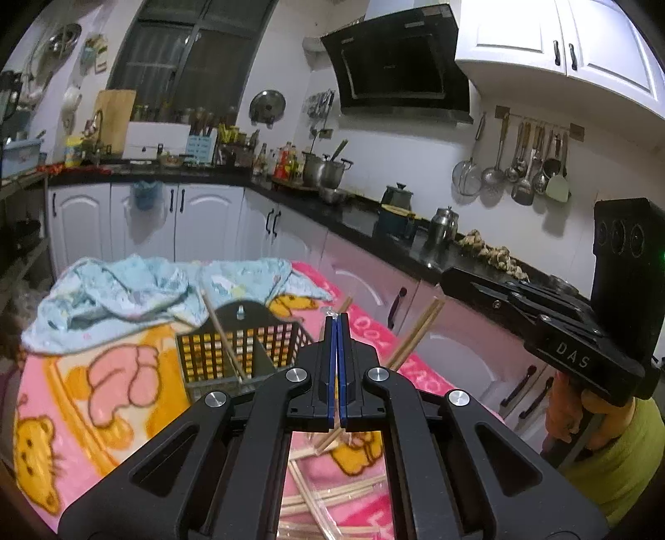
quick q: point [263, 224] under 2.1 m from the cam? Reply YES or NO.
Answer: YES
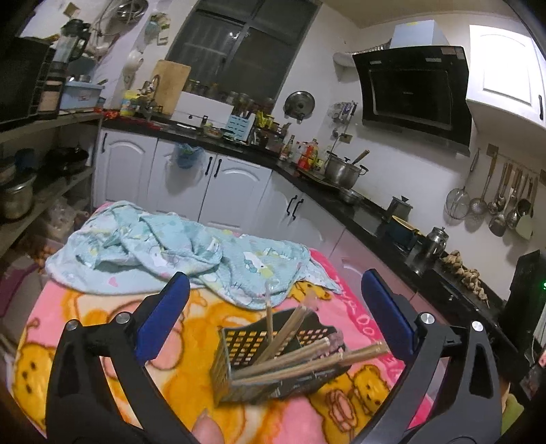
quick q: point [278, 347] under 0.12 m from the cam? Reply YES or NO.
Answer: NO
